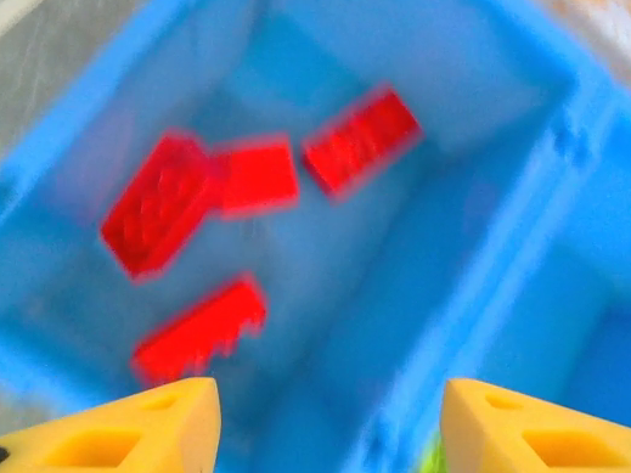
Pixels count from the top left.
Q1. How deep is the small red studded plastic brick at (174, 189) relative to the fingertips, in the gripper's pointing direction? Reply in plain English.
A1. 13.7 cm more.

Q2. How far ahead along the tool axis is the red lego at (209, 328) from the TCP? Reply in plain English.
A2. Around 10.6 cm to go.

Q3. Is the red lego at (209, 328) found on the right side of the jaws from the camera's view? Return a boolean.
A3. False

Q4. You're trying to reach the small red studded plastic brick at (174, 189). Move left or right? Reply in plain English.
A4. For the small red studded plastic brick at (174, 189), it's left.

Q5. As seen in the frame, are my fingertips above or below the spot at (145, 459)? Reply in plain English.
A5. In the frame, the fingertips are above the spot at (145, 459).

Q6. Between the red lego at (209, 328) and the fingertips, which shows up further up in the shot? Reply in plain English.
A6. In the shot, the red lego at (209, 328) appears further up.

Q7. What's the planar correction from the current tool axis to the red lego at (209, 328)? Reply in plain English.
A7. The in-plane displacement from the gripper axis to the red lego at (209, 328) amounts to 5.5 cm to the left and 6.7 cm down.

